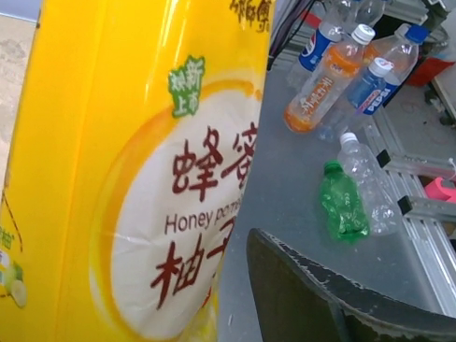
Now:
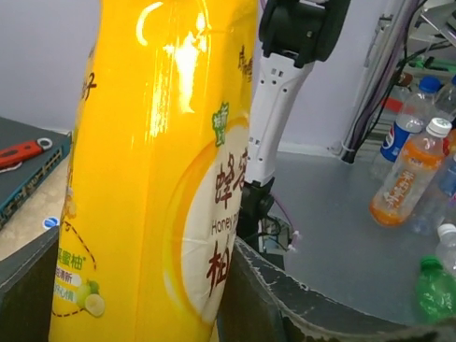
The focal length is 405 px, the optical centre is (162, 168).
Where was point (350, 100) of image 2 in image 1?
[277, 2]
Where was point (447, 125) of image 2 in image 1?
[371, 32]
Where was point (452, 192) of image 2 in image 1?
[359, 102]
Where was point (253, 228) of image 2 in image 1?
hidden
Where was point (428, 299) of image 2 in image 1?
[327, 199]
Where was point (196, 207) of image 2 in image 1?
moved
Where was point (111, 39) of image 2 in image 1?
moved
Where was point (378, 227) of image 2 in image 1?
[290, 133]
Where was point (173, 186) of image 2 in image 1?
moved
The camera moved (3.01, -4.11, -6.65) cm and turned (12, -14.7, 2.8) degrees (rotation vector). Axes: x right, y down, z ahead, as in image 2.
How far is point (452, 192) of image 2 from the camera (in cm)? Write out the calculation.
Same point in image 1: (359, 102)
Lens distortion: too large to triangulate
Estimated depth ~ 69.6 cm
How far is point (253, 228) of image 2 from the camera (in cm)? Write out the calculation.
Same point in image 1: hidden, so can't triangulate
Estimated depth ~ 70.2 cm
